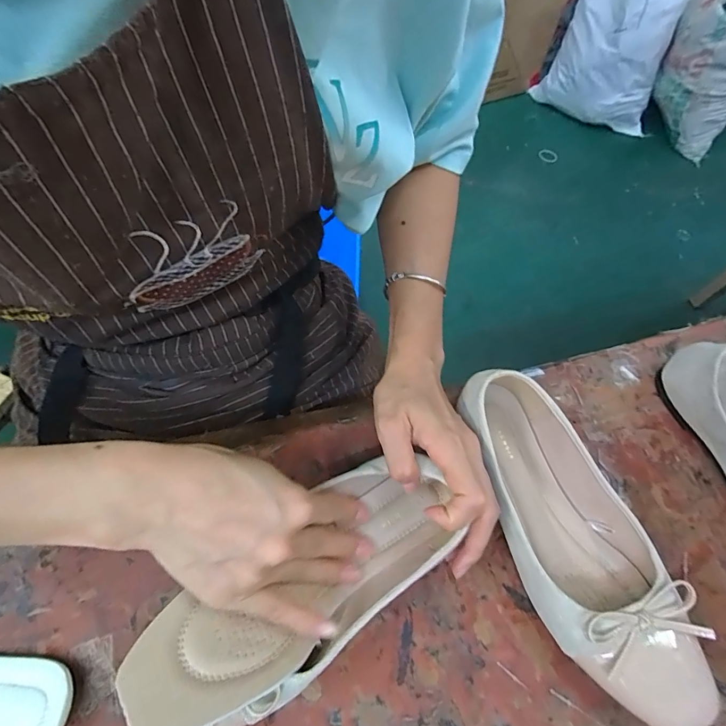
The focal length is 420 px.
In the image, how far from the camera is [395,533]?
30.1 centimetres

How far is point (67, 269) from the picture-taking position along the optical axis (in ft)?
0.574

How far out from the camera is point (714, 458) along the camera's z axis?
0.342 meters

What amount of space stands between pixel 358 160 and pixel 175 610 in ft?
0.889

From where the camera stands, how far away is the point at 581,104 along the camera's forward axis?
5.678ft

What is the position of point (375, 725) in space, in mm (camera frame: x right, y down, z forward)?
(8, 222, 258)

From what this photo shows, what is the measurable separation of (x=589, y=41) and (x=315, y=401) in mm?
1967

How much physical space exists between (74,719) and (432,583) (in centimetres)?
23.5

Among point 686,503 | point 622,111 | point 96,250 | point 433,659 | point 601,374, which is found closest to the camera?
point 96,250

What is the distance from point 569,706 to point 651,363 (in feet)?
0.939

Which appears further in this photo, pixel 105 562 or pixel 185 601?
pixel 105 562

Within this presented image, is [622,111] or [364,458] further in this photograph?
[622,111]

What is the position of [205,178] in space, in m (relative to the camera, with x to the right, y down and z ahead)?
(-0.074, -0.086, 0.196)

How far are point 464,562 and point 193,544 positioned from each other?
169 mm

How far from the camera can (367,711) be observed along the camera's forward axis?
0.855 feet

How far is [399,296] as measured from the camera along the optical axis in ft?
1.113

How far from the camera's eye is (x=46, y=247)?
0.161m

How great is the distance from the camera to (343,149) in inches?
8.94

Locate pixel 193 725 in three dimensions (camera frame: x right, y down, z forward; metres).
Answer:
(-0.082, 0.175, 0.202)

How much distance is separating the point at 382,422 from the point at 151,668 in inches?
7.17

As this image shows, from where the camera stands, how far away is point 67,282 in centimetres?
18.2

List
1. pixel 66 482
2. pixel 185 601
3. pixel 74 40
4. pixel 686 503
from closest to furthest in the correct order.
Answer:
1. pixel 74 40
2. pixel 66 482
3. pixel 185 601
4. pixel 686 503
